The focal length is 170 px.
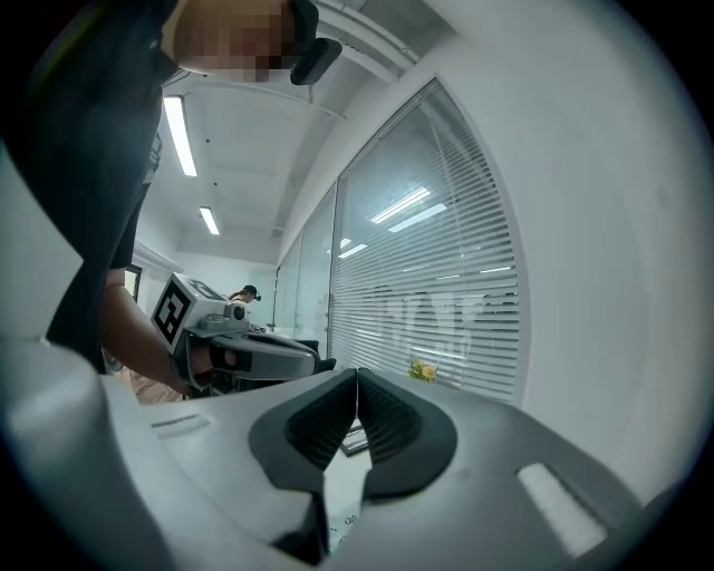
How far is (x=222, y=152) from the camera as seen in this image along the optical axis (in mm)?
1877

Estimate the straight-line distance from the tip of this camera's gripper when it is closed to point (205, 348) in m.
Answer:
0.144

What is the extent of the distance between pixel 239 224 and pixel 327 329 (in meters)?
4.915

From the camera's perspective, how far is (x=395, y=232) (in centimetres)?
74.3

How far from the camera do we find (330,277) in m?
1.280

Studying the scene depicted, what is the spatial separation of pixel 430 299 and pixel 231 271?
580.6 cm

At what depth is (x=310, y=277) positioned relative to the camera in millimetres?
1758

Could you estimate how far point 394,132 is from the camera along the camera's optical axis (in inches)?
31.93

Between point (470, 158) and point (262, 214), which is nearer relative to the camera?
point (470, 158)

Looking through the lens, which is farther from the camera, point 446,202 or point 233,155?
point 233,155

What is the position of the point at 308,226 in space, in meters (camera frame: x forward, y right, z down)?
(2.143, -0.646, -0.759)

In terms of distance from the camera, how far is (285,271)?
3.466 m

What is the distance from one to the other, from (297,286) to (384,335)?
1819 mm

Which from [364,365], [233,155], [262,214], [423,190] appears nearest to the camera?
[423,190]

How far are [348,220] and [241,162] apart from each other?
2699 millimetres

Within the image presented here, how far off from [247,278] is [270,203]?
257.5 cm

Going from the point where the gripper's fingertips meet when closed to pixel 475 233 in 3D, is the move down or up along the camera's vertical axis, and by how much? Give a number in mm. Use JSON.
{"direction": "up", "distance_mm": 203}

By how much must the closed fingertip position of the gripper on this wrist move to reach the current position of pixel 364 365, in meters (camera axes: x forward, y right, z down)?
(0.717, 0.044, 0.367)

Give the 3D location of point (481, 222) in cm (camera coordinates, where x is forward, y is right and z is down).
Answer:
(42.0, 36.8, -18.2)

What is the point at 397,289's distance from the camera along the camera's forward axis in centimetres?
69.6

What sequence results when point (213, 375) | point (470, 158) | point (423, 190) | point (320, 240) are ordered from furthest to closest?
point (320, 240) > point (423, 190) > point (470, 158) > point (213, 375)

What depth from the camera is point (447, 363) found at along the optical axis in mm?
462

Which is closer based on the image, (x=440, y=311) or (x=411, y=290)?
(x=440, y=311)

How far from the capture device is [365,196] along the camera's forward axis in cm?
100.9

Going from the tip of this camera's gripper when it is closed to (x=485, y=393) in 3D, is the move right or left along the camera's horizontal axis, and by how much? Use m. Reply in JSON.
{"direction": "right", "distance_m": 0.355}

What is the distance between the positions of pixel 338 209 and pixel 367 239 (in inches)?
22.45

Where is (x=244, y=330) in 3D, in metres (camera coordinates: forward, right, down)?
(0.189, -0.143, 0.060)
